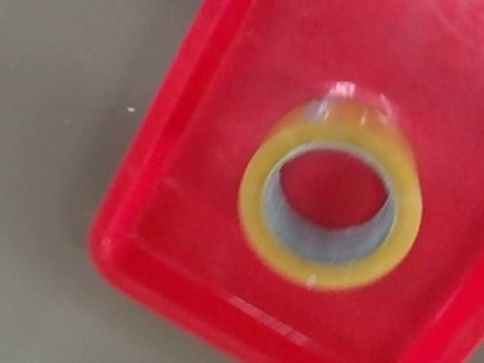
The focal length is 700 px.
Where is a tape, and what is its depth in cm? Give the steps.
Location: (315, 255)
Edge pixels: (278, 271), (393, 123)
Size in the image = √((393 − 278)² + (271 − 123)²) = 187 px
Physical size ≈ 12.1 cm
Distance from the camera = focal length × physical size / size in the image = 700 × 12.1 / 187 = 45.3 cm
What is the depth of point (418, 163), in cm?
46.0
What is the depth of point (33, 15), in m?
0.486
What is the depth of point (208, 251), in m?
0.513
